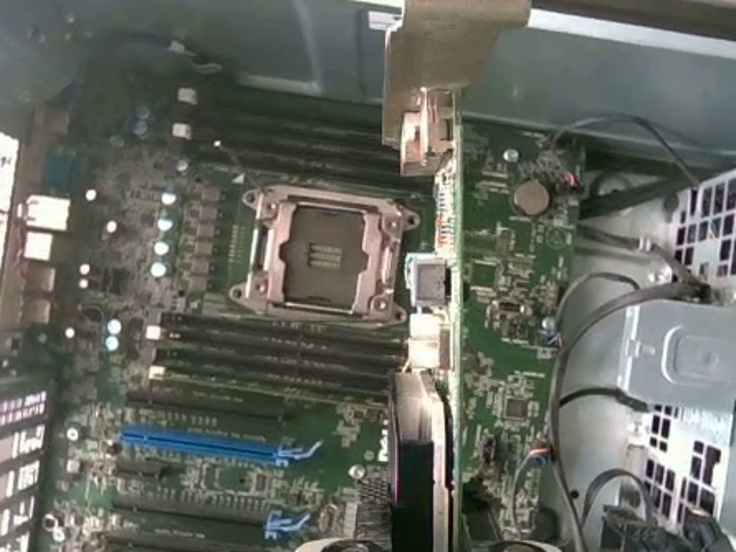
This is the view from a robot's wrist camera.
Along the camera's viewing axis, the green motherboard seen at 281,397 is 37.3 cm out.
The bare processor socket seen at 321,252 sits 37.8 cm from the camera.
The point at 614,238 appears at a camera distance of 39.1 cm.
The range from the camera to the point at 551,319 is 37.4 cm.
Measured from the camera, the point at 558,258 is 37.8 cm away.
